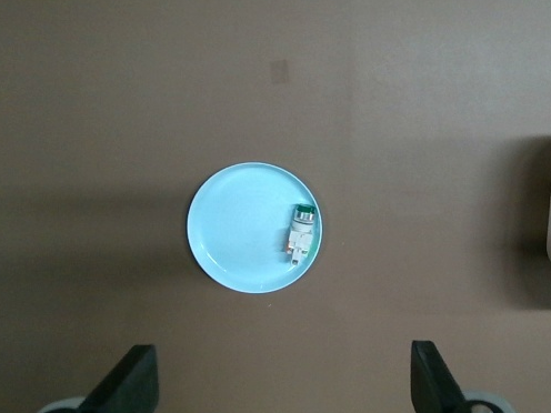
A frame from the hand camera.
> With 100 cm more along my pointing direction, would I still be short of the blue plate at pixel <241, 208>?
No
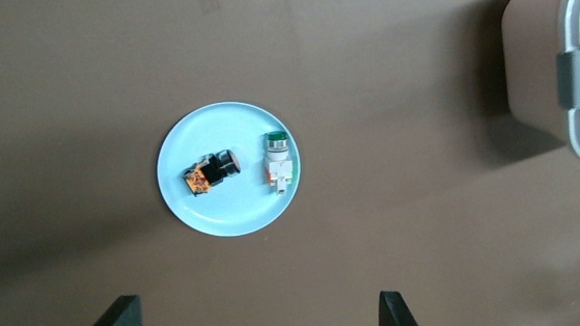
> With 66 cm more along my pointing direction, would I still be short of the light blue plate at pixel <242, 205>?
No
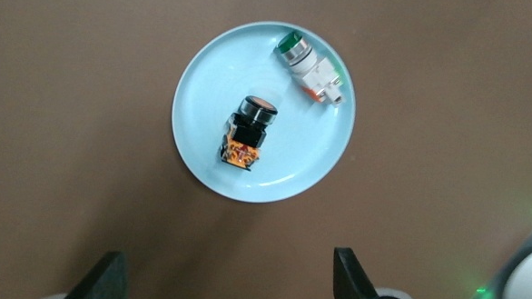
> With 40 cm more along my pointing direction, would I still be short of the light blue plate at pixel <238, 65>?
No
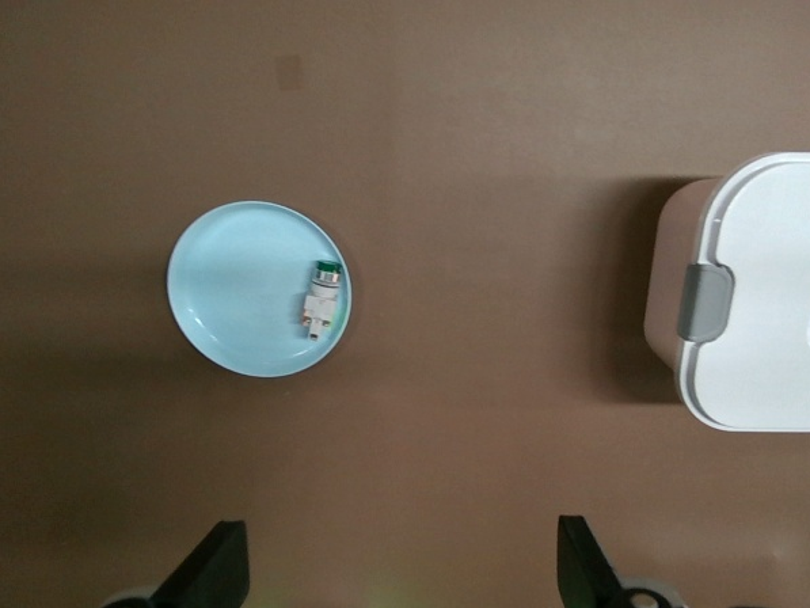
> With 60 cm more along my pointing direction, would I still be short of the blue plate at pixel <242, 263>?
No
